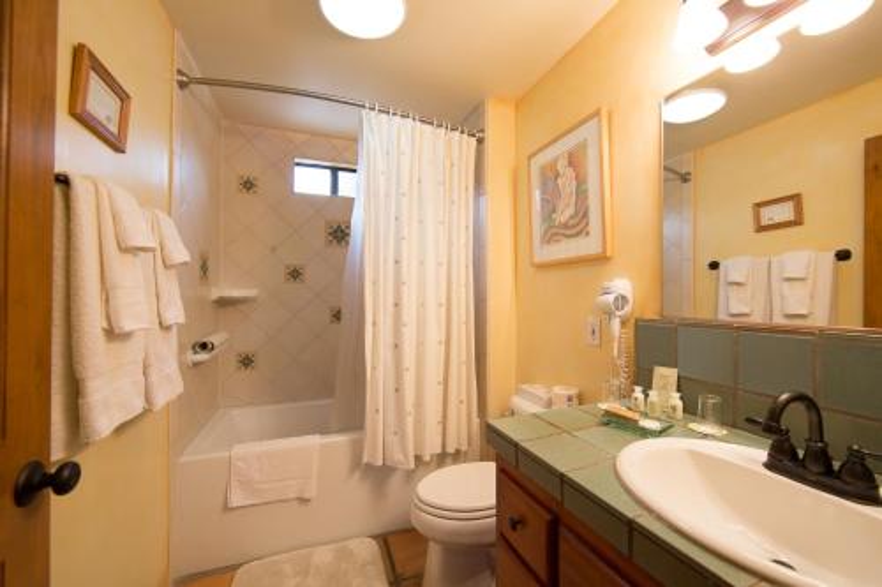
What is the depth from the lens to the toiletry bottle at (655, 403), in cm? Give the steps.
Edge pixels: (654, 388), (653, 418)
Physical size across the view ≈ 8.6 cm
Size in pixels = √((654 - 653)² + (418 - 388)²) = 30 px
Focal length ≈ 360 px
Distance from the camera = focal length × physical size / size in pixels = 360 × 8.6 / 30 = 103.2 cm
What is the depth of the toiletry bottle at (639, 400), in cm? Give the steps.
Edge pixels: (638, 385), (638, 412)
Physical size across the view ≈ 8.0 cm
Size in pixels = 412 - 385 = 27 px
Distance from the camera = focal length × physical size / size in pixels = 360 × 8.0 / 27 = 106.7 cm
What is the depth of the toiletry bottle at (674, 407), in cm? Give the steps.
Edge pixels: (674, 390), (674, 419)
Physical size across the view ≈ 8.1 cm
Size in pixels = 419 - 390 = 29 px
Distance from the camera = focal length × physical size / size in pixels = 360 × 8.1 / 29 = 100.6 cm
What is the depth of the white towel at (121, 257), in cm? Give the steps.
Edge pixels: (117, 186), (127, 334)
Physical size across the view ≈ 36.9 cm
Size in pixels = √((127 - 117)² + (334 - 186)²) = 148 px
Distance from the camera = focal length × physical size / size in pixels = 360 × 36.9 / 148 = 89.8 cm
